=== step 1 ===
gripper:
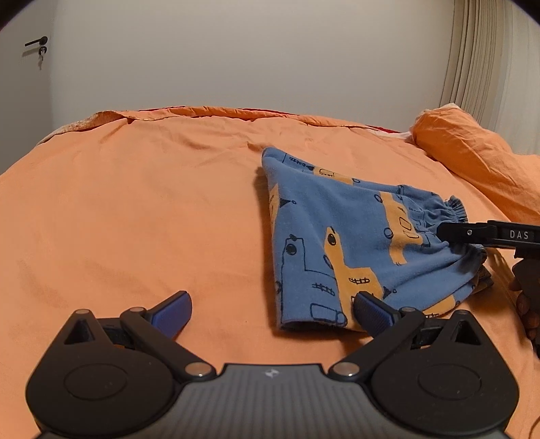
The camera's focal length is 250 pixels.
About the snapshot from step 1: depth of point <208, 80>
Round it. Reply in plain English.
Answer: The scene depth at point <208, 80> is 130 cm.
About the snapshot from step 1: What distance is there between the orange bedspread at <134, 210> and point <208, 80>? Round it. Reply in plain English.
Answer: The distance separating the orange bedspread at <134, 210> and point <208, 80> is roughly 137 cm.
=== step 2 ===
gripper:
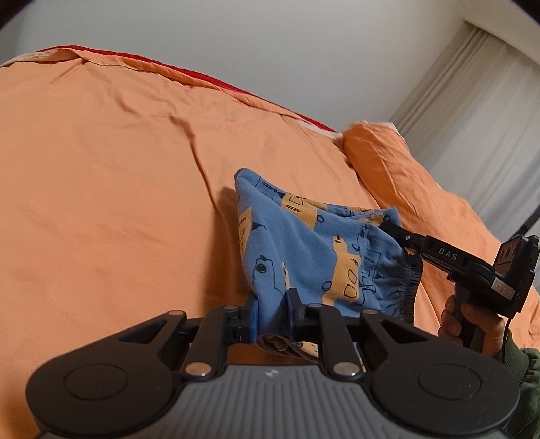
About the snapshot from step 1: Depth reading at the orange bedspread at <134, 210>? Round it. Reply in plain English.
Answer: The camera is separated from the orange bedspread at <134, 210> by 22 cm.
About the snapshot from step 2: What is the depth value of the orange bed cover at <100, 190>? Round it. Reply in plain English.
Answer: The scene depth at the orange bed cover at <100, 190> is 22 cm.
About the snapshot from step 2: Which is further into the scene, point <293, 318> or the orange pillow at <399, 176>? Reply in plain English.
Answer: Out of point <293, 318> and the orange pillow at <399, 176>, the one further from the camera is the orange pillow at <399, 176>.
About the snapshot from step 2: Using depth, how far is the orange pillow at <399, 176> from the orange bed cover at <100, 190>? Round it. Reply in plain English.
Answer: A string stretched from the orange pillow at <399, 176> to the orange bed cover at <100, 190> would measure 61 cm.
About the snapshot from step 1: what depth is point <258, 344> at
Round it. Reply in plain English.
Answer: The distance between the lens and point <258, 344> is 13 cm.
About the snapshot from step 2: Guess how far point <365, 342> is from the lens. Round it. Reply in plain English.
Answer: The camera is separated from point <365, 342> by 8 cm.
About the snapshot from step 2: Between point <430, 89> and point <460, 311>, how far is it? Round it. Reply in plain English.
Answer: Straight-line distance, point <460, 311> to point <430, 89>: 269 cm.
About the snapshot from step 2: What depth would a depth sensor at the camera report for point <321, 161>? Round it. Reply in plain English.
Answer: The camera sees point <321, 161> at a depth of 61 cm.
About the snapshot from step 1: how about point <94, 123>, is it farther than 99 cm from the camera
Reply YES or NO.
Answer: NO.
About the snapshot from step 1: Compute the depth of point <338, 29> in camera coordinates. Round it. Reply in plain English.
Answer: From the lens, point <338, 29> is about 131 cm away.
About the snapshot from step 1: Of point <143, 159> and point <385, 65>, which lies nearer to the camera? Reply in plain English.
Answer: Checking point <143, 159> against point <385, 65>, the one with less depth is point <143, 159>.
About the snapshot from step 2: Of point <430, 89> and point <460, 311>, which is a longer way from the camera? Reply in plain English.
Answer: For point <430, 89> versus point <460, 311>, the deeper object is point <430, 89>.
